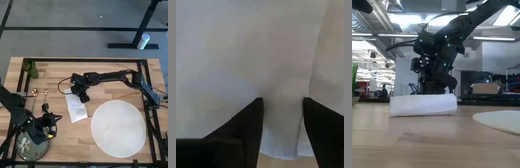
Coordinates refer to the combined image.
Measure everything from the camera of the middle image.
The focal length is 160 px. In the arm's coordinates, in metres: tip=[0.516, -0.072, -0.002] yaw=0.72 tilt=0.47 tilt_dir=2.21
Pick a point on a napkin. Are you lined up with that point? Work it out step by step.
Napkin: at (224, 56)
Where the gripper would land: (282, 107)
Offset right in the image ≈ -0.041 m
Offset up in the image ≈ 0.034 m
Image right, in the arm's axes = (cos(yaw), sin(yaw)) = (cos(0.72), sin(0.72)) = (0.752, 0.659)
Image up, in the arm's axes = (-sin(yaw), cos(yaw)) = (-0.659, 0.752)
Move = offset right × image right + offset up × image up = -0.041 × (0.752, 0.659) + 0.034 × (-0.659, 0.752) = (-0.053, -0.001) m
Goal = tip + move = (0.516, -0.072) + (-0.053, -0.001) = (0.463, -0.073) m
Distance to move = √((-0.053)² + (-0.001)²) = 0.053 m
Lined up (within 0.02 m)? 0.053 ≥ 0.02, so no
